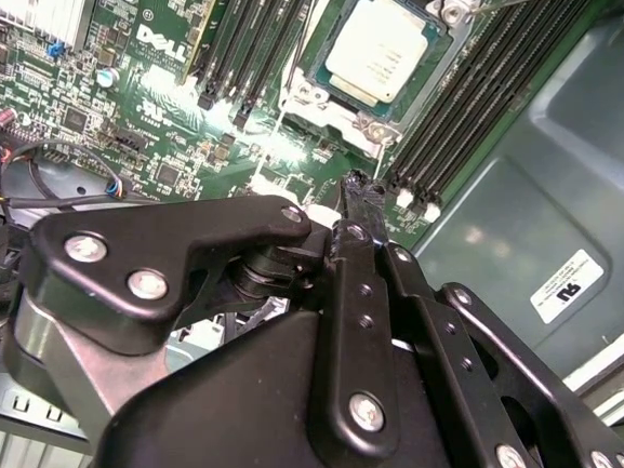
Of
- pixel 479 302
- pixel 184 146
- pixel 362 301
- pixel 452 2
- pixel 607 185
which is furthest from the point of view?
pixel 184 146

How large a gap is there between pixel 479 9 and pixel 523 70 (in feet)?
0.142

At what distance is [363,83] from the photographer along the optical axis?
8.83 inches

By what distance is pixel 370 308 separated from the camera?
0.090 metres

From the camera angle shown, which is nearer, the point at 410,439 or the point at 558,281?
the point at 410,439

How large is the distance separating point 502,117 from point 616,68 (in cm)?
5.8

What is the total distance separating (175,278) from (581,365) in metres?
0.132

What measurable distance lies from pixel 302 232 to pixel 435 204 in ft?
0.539

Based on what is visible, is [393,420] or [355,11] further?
[355,11]

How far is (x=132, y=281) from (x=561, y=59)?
9.70 inches

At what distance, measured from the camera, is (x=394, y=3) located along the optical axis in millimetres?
205

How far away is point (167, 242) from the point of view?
0.270 ft

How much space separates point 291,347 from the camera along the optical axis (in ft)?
0.260

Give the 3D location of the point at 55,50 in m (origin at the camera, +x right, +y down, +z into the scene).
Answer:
(-0.134, -0.096, 0.223)

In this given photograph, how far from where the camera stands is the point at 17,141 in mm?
248

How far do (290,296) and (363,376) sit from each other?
50mm

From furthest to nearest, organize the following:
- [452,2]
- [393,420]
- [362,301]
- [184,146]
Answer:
[184,146] → [452,2] → [362,301] → [393,420]

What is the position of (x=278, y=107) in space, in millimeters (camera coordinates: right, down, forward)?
(-19, -71, 240)

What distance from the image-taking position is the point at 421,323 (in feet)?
0.316

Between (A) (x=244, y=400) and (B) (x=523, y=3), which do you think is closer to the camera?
(A) (x=244, y=400)

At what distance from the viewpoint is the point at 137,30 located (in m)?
0.220

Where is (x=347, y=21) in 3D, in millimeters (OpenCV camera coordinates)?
(18, -106, 209)

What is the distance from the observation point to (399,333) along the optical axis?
106 millimetres
